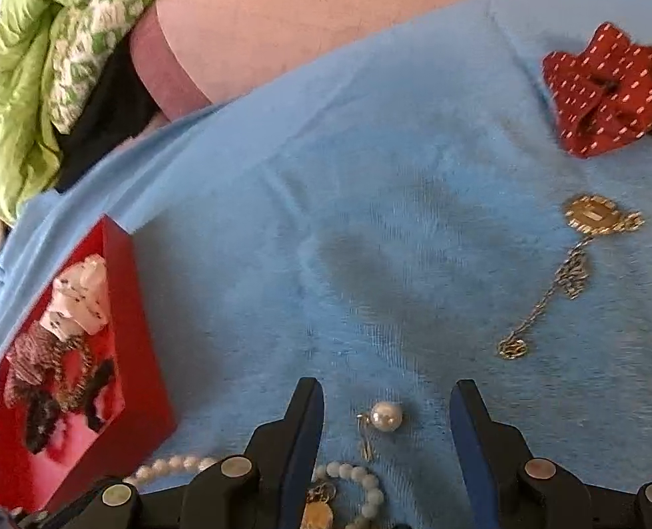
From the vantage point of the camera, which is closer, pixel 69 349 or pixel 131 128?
pixel 69 349

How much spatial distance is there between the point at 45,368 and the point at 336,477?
0.317 metres

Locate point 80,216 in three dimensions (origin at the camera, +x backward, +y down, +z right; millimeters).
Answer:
(-482, -67, -337)

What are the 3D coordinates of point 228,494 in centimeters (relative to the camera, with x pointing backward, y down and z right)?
(-6.8, 4.3, -2.0)

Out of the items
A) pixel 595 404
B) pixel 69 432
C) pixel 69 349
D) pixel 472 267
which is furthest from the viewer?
pixel 69 349

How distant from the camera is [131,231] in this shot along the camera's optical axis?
374mm

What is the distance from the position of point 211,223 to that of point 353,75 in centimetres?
16.4

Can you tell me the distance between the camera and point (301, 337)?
187 mm

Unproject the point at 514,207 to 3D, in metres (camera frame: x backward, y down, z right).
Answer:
(-0.162, -0.025, 0.081)

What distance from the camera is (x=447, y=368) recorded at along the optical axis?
0.141m

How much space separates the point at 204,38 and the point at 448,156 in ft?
1.211

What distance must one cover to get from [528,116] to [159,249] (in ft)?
0.921

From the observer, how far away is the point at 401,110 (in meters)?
0.246

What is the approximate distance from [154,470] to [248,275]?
0.400ft

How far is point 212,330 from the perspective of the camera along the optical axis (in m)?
0.225

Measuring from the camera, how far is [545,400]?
0.379 ft

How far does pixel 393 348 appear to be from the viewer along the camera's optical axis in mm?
157

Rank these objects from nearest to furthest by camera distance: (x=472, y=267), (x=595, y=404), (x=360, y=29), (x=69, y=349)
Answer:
(x=595, y=404) → (x=472, y=267) → (x=69, y=349) → (x=360, y=29)

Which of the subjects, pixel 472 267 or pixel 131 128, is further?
pixel 131 128

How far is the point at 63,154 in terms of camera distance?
0.592 m

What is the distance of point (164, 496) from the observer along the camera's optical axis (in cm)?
7.4

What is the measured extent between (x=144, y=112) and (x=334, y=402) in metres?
0.567
